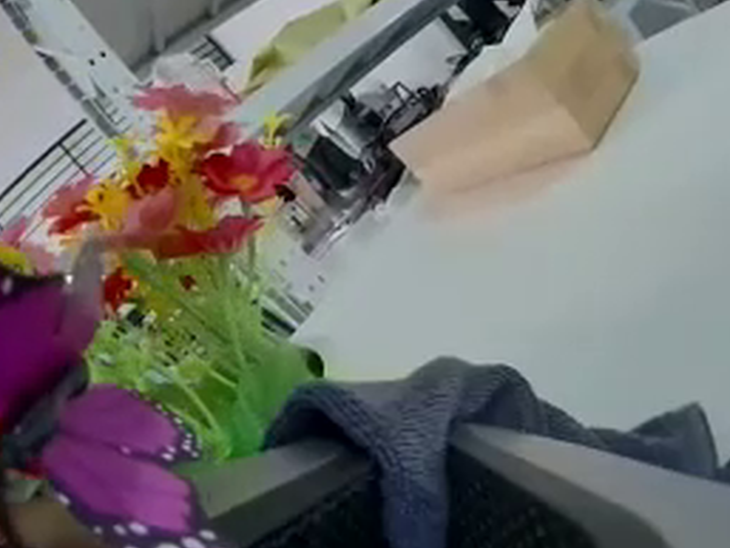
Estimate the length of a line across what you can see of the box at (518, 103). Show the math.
Real span ≈ 7.8 cm
Edges: (495, 73), (559, 156)
Span in the image = √((559 - 495)² + (156 - 73)²) = 105 px
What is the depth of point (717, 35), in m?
0.280
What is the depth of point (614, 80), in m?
0.309
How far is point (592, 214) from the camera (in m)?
0.240
